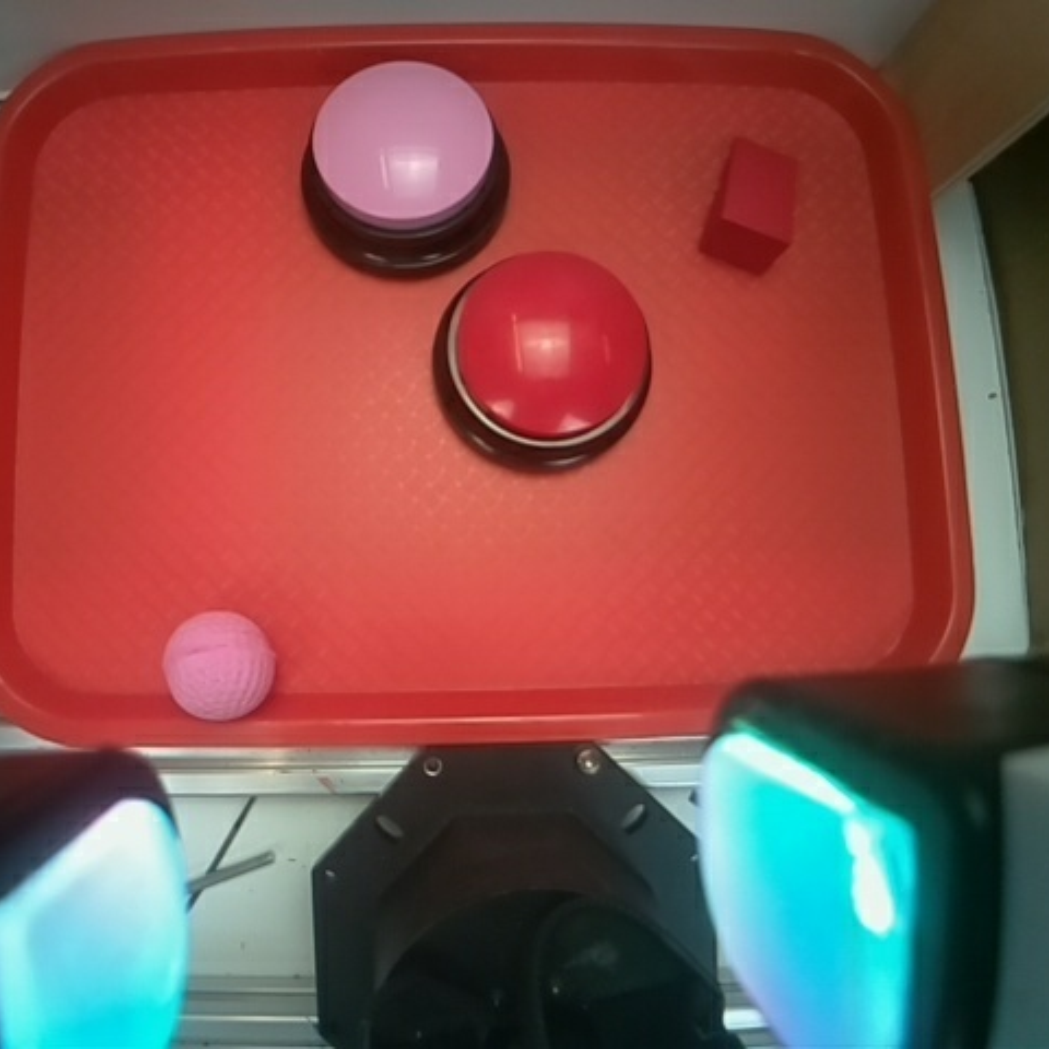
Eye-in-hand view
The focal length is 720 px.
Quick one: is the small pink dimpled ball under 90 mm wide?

yes

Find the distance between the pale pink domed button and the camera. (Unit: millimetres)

~286 mm

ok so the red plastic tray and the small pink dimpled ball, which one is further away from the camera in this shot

the red plastic tray

